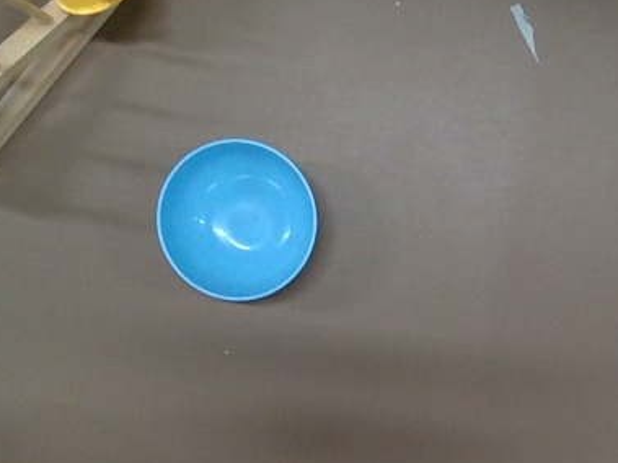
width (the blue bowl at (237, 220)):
137 mm.
